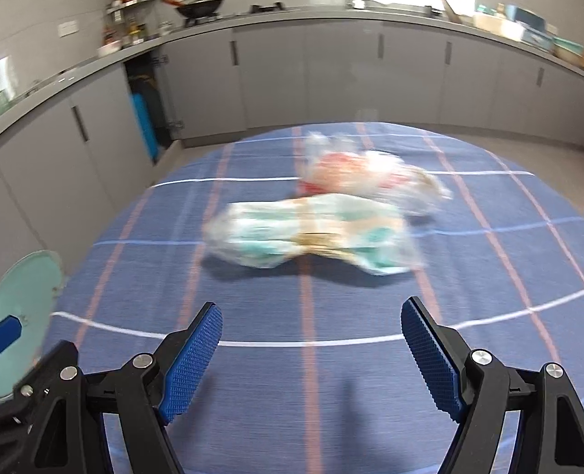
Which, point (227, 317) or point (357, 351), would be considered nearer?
point (357, 351)

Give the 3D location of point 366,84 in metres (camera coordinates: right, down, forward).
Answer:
(0.425, -0.895, 1.445)

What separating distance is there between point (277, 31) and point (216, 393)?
1625 millimetres

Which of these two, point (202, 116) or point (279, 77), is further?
point (202, 116)

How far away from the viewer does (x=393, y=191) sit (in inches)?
8.41

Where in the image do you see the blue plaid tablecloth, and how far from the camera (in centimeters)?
(358, 387), 15.1 centimeters

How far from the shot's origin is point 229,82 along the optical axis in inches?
57.24

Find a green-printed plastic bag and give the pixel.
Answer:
(313, 234)

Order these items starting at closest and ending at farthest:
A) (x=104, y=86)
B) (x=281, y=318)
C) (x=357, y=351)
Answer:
(x=357, y=351) < (x=281, y=318) < (x=104, y=86)

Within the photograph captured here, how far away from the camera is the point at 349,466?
116 millimetres

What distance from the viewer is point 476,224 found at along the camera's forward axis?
0.765 ft

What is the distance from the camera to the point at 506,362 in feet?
0.453

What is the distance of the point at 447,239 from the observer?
0.742ft

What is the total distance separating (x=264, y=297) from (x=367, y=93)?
64.22 inches

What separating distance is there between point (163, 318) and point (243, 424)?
101 millimetres

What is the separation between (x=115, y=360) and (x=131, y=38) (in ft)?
7.403

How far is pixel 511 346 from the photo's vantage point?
14.5 centimetres

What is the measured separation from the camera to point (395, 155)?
12.66 inches

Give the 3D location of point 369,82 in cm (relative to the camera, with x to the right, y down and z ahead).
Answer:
(44.7, -90.6, 143.6)
